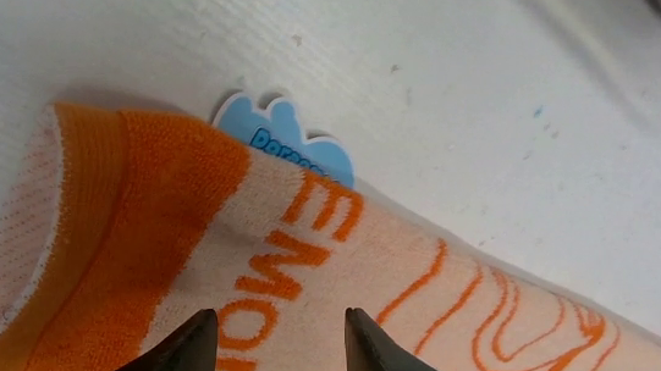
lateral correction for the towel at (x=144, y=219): left
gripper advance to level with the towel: 2 centimetres
